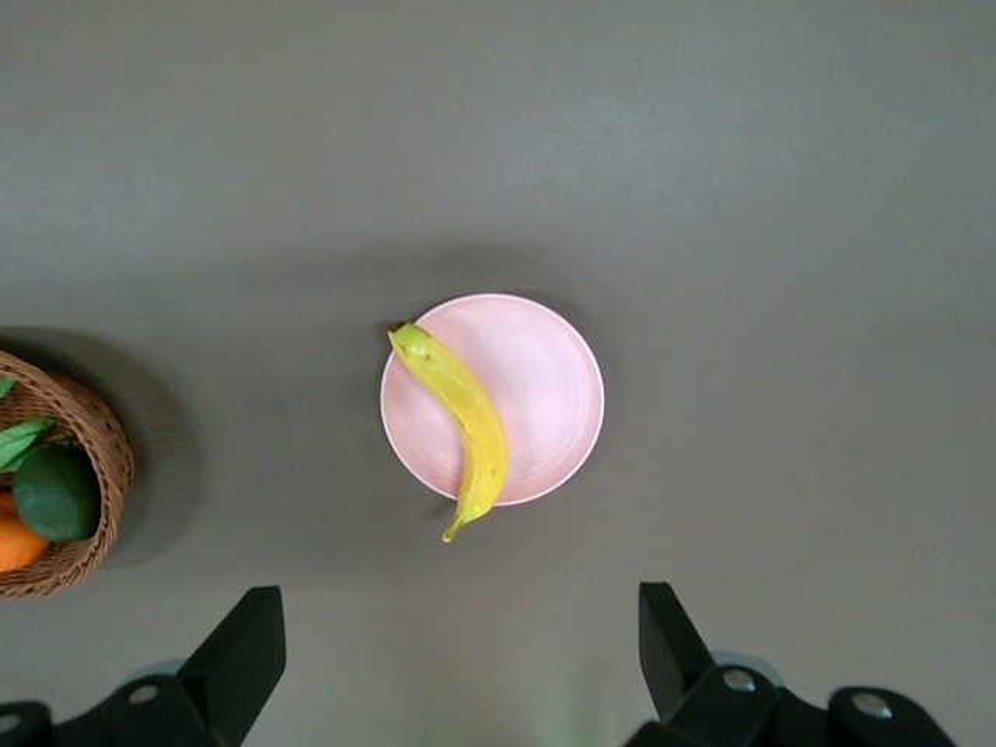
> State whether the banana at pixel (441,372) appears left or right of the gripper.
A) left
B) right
A)
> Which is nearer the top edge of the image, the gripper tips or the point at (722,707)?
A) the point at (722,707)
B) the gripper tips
B)
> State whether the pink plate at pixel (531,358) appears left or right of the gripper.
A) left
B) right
B)
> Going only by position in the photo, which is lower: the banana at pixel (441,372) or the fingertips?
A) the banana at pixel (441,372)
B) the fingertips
B)
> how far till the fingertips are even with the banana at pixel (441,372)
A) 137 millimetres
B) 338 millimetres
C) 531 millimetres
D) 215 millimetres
B)
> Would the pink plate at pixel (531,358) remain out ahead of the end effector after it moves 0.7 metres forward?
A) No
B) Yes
A)
